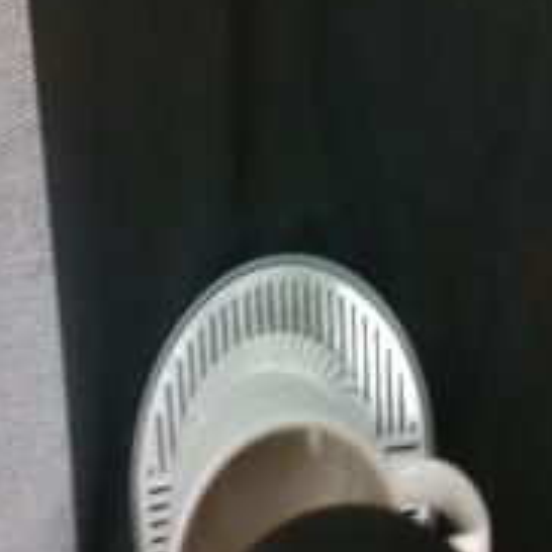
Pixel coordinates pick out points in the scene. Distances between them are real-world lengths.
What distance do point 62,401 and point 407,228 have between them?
0.610ft

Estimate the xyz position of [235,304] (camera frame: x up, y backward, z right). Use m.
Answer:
(-0.009, -0.360, -0.020)

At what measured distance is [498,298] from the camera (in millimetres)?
391

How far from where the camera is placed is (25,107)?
36.5 centimetres

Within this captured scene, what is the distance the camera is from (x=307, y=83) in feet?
1.218

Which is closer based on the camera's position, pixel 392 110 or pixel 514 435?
pixel 392 110

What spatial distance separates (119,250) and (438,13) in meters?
0.177

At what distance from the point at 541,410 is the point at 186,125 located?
213 mm

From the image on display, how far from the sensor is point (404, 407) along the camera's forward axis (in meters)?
0.371

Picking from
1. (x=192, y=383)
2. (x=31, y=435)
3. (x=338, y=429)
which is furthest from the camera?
(x=31, y=435)

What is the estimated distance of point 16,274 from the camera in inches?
14.74

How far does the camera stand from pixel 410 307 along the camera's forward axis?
1.273ft

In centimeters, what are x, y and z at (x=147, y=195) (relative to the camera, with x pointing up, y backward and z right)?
(2.7, -37.2, -6.4)

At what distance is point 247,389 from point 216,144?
0.092m

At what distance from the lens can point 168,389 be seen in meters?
0.360

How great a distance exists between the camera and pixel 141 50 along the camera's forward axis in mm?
364

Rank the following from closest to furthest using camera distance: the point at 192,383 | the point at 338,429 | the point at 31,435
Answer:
the point at 338,429, the point at 192,383, the point at 31,435

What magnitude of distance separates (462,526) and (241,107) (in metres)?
0.169

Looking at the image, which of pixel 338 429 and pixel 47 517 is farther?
pixel 47 517

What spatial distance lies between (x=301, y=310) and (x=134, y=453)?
9.3 cm

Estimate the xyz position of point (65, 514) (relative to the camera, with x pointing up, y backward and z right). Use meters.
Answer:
(-0.082, -0.387, -0.108)

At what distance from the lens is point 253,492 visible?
359 mm
